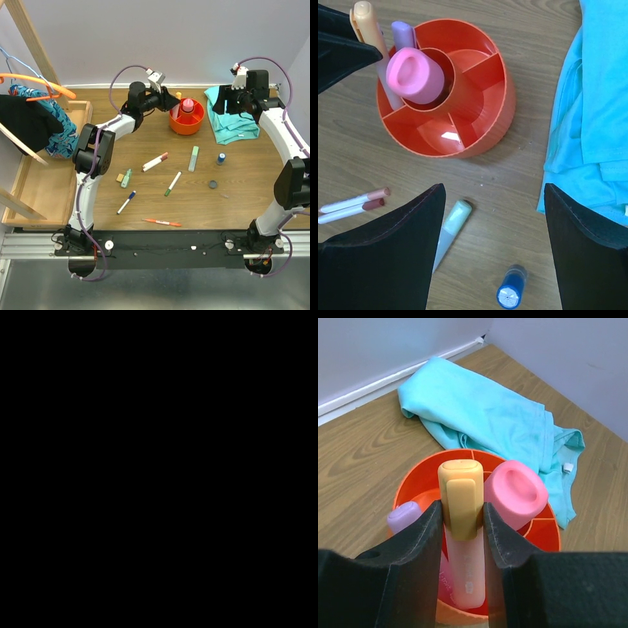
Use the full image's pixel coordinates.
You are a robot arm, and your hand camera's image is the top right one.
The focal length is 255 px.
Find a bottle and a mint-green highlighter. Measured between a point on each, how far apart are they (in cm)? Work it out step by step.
Bottle: at (511, 288), depth ≈ 27.8 cm
Mint-green highlighter: at (451, 222), depth ≈ 33.9 cm
Difference across the image ≈ 9.6 cm
Depth difference = 33.9 - 27.8 = 6.1 cm
Straight-line distance = √(difference across the image² + depth difference²) = √(9.6² + 6.1²) = 11.4 cm
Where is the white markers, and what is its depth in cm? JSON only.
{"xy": [353, 200], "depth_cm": 38.4}
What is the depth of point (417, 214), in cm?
10.2
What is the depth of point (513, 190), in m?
0.342
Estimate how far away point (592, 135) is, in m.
0.306
